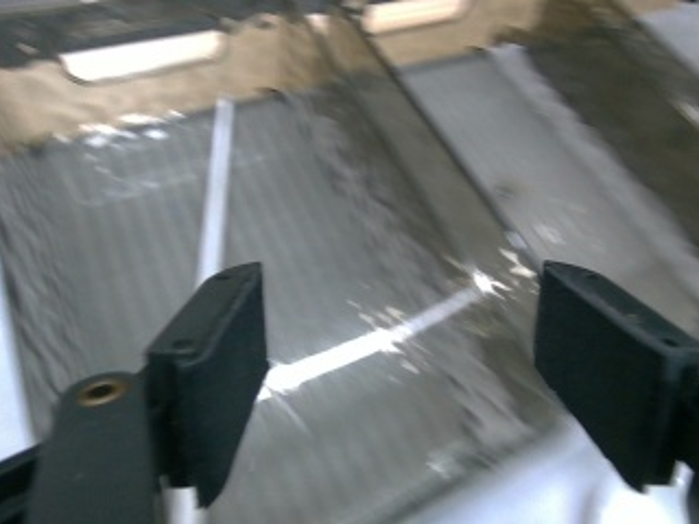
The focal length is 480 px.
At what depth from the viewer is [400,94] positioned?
0.229 meters

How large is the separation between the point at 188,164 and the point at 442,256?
0.157 m

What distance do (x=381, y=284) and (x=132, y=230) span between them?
5.35 inches

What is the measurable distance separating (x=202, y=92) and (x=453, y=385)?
0.748 ft

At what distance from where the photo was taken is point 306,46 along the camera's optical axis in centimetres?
25.7

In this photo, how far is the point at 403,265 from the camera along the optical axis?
257 millimetres

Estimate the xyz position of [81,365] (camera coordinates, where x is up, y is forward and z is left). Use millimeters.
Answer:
(-45, 210, 117)

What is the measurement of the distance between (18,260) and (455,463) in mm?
201

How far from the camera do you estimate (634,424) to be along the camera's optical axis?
72 millimetres

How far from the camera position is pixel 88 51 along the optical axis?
24.9 cm

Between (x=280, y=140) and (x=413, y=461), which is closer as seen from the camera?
(x=413, y=461)

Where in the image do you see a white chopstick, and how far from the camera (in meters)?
(212, 186), 0.275 meters

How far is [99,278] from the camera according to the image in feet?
0.785

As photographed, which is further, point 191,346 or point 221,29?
point 221,29

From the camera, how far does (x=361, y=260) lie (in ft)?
0.869

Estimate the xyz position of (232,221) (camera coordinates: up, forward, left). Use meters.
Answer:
(0.022, 0.265, 0.065)

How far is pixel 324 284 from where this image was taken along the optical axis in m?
0.254

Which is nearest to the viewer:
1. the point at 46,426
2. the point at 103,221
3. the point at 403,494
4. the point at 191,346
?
the point at 191,346
